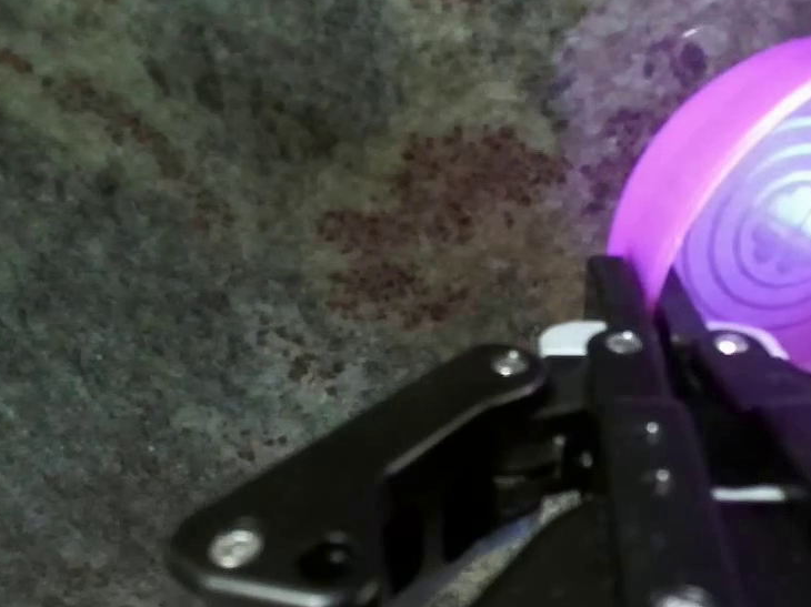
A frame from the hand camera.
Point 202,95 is 0.0 centimetres above the counter.
